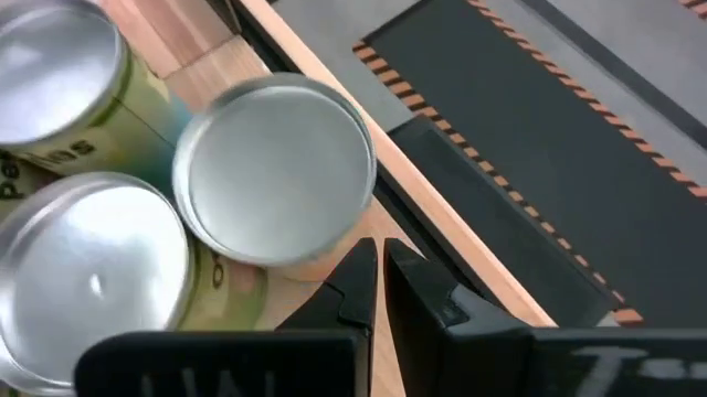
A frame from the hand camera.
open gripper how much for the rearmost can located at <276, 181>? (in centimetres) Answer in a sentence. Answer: The rearmost can located at <276, 181> has a width of 6.6 cm.
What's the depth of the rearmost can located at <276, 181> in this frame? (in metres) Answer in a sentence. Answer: The distance between the lens and the rearmost can located at <276, 181> is 0.118 m.
